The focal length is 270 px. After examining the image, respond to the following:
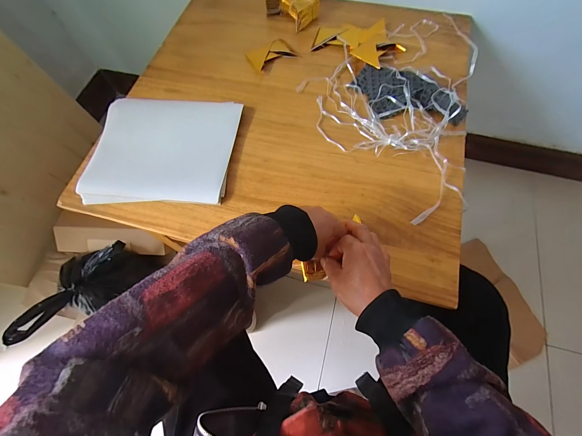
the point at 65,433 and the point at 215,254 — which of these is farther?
the point at 215,254

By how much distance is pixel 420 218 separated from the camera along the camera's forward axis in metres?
0.438

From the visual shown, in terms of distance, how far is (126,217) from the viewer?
1.534ft

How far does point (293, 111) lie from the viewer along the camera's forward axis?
540mm

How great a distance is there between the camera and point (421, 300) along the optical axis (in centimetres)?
39.3

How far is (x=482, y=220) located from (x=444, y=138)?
0.611 meters

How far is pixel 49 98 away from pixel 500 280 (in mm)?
1509

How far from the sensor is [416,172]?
1.538ft

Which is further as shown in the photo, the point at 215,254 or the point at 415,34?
the point at 415,34

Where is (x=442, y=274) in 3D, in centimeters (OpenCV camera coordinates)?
(22.4, 8.4, 40.7)

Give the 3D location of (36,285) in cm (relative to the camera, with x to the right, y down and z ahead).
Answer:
(-81.2, 21.6, 87.6)

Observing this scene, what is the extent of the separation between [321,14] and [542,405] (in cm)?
112.3

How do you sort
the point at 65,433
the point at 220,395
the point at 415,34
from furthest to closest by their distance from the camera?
the point at 415,34 → the point at 220,395 → the point at 65,433

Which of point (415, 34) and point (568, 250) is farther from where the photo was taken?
point (568, 250)

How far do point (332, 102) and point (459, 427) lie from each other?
1.658 feet

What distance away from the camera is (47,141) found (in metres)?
0.877

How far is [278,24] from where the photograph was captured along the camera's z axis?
64.1cm

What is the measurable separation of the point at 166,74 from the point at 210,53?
0.109 metres

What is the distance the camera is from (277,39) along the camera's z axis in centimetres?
61.3

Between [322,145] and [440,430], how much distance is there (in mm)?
423

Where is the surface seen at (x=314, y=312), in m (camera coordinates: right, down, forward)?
(0.070, 0.286, 0.831)

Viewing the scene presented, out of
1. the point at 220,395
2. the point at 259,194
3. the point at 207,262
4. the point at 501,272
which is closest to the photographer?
the point at 207,262

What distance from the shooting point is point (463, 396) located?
0.772 ft
